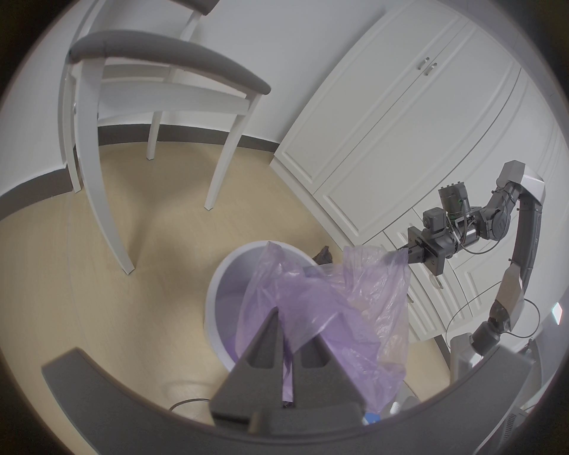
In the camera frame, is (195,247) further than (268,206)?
No

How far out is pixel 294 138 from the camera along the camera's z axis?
85.8 centimetres

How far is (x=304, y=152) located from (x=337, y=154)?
0.198 metres

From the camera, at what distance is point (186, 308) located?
12.17 inches

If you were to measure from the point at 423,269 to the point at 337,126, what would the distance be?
0.850 m

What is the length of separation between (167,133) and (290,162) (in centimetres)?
71.1

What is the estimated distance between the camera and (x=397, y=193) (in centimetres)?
61.3

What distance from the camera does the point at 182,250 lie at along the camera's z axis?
0.389 m

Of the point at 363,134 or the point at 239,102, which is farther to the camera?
the point at 363,134

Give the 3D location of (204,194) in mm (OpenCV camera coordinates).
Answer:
(-317, -137, 561)

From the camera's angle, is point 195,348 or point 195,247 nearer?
point 195,348

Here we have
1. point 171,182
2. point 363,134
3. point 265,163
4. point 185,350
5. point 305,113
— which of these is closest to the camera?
point 185,350

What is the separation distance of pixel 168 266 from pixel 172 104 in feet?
1.209

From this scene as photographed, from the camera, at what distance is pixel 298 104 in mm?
942

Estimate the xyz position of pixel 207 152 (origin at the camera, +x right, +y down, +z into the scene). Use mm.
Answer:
(-422, -414, 734)

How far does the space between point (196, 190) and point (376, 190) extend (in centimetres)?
80.4

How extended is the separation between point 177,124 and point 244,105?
59.0 centimetres

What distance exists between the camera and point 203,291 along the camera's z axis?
359 millimetres

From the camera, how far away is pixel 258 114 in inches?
33.10

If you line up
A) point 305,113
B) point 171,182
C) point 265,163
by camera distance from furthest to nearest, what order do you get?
1. point 265,163
2. point 305,113
3. point 171,182

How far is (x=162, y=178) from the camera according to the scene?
480 millimetres

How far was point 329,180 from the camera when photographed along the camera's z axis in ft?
2.647

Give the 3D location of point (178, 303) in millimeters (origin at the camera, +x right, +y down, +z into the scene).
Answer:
(-258, 181, 304)
